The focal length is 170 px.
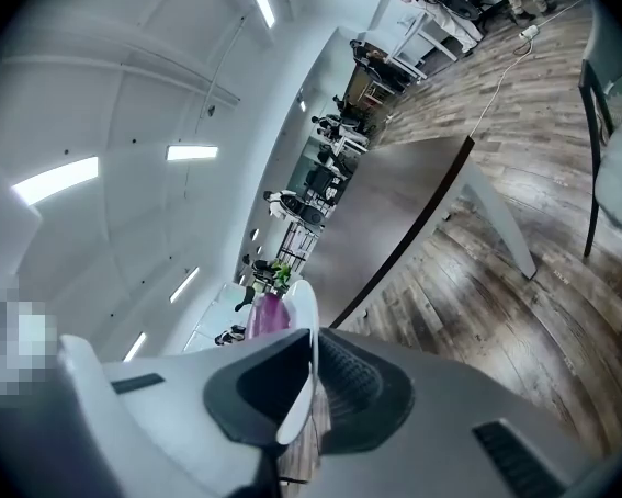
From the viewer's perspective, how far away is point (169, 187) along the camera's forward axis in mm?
2704

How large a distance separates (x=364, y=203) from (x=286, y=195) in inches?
93.36

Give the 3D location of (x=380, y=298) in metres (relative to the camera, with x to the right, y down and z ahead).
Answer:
(0.617, 0.448, 1.380)

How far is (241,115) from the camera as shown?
3.12 meters

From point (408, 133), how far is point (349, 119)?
257.1cm

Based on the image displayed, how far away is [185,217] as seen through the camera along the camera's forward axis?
144.19 inches

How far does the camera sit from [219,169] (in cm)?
376.0

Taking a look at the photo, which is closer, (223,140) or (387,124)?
(387,124)

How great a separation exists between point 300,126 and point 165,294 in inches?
259.97

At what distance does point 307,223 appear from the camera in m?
2.81

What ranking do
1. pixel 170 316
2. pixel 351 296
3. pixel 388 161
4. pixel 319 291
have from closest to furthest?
pixel 351 296 → pixel 388 161 → pixel 319 291 → pixel 170 316

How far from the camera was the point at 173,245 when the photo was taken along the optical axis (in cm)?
357.2

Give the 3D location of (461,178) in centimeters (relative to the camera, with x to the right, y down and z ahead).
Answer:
(29.4, -14.1, 24.2)

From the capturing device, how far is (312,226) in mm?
2898

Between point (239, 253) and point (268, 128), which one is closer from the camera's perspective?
point (268, 128)

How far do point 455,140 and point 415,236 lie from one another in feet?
0.71

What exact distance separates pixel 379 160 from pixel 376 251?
483 mm

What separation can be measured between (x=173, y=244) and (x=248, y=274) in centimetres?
270.0

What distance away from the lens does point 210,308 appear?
14.918 feet

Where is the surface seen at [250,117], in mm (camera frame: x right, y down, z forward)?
(-1413, -3032, 3151)

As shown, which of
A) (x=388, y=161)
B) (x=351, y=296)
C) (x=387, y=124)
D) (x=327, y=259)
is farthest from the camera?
(x=387, y=124)

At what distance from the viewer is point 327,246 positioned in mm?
881

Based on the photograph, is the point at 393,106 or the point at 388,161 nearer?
the point at 388,161
